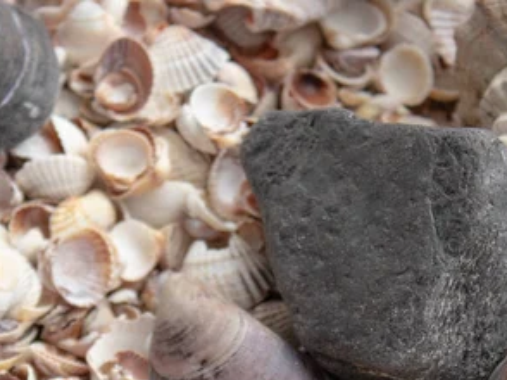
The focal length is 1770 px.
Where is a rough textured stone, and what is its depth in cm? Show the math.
Pixel: (395, 251)
Edge pixels: (285, 113), (492, 368)
Size in pixels = sqrt((492 - 285)^2 + (368 - 113)^2) = 328 px
True size ≈ 6.4 cm
Depth = focal length * true size / size in pixels = 1770 * 6.4 / 328 = 34.5 cm
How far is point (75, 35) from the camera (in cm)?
41.3
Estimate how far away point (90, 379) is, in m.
0.38
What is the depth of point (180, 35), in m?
0.41
